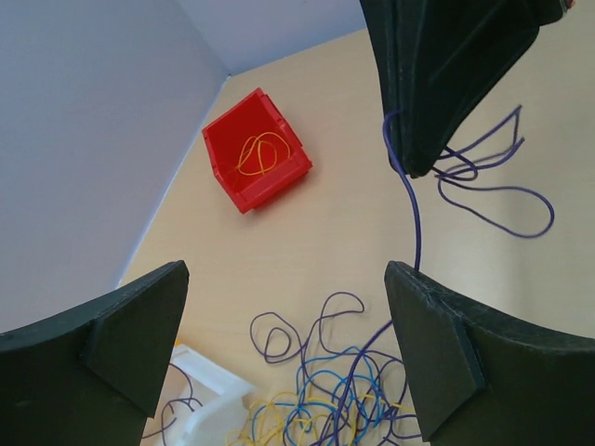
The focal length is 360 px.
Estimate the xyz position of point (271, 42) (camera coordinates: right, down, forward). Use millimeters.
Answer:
(-63, -404, 786)

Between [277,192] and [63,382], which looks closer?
[63,382]

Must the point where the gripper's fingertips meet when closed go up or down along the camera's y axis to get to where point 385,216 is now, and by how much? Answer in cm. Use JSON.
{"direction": "up", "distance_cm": 2.9}

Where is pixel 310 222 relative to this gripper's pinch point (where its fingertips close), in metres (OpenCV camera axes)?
(0.020, -0.024, 0.323)

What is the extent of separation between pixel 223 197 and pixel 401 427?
16.87 inches

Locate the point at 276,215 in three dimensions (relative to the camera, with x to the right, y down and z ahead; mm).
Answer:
(-33, -18, 513)

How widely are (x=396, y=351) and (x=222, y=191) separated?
396 mm

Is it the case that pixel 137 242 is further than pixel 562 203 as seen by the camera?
Yes

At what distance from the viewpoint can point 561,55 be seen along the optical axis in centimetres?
42.2

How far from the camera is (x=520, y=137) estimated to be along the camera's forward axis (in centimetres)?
39.0

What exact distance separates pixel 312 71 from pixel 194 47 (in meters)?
0.291

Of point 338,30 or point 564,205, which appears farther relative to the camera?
point 338,30

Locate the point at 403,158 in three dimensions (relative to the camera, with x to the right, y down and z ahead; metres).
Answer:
(0.043, -0.029, 0.151)

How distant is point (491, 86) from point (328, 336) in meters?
0.281

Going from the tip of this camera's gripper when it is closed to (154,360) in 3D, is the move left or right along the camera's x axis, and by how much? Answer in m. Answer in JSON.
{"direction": "left", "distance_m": 0.042}

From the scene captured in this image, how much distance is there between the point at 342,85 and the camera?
0.612 meters

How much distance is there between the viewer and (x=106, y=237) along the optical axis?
0.606m

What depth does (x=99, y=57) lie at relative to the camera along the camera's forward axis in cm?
61.0

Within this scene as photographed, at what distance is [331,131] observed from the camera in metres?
0.557

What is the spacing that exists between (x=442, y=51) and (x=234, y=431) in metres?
0.357

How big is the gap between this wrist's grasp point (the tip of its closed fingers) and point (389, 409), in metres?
0.221

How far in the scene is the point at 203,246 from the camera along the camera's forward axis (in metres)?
0.554

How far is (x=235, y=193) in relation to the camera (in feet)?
1.657

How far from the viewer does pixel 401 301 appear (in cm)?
13.1

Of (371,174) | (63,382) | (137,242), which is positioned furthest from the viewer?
(137,242)

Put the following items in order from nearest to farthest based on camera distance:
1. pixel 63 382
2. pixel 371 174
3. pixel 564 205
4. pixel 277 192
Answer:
pixel 63 382
pixel 564 205
pixel 371 174
pixel 277 192

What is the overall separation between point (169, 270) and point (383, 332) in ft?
0.856
